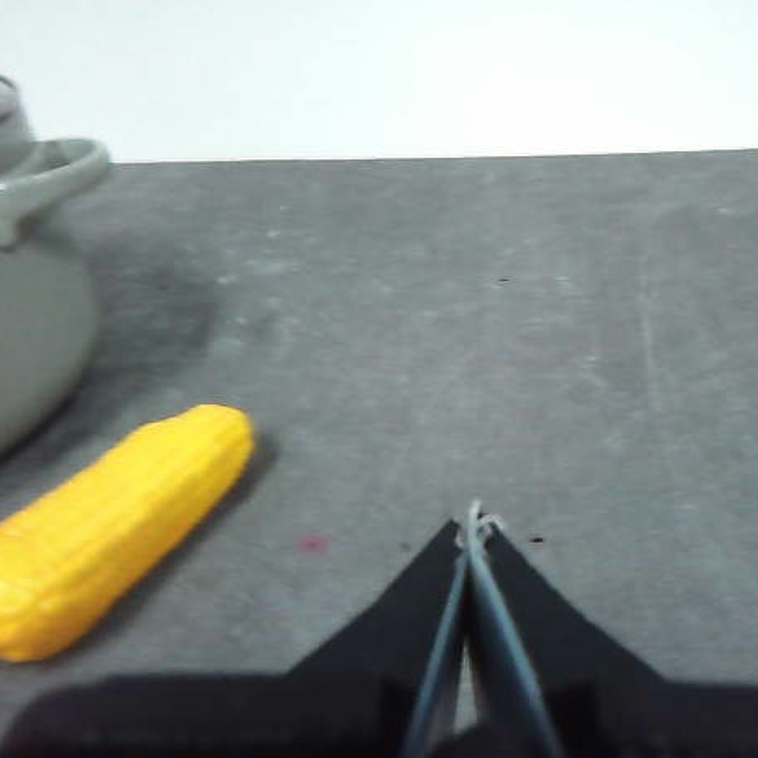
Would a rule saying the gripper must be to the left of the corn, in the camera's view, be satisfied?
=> no
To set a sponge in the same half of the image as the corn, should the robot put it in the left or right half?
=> left
